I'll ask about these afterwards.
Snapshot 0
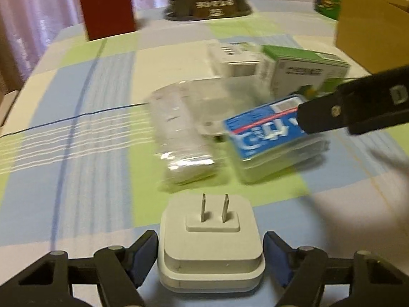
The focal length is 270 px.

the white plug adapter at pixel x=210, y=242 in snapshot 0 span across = 54 millimeters
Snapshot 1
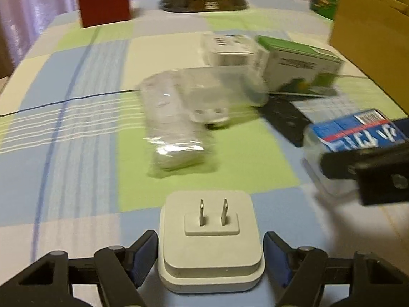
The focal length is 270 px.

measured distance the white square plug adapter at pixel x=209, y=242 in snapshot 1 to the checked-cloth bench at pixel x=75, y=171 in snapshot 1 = 148 millimeters
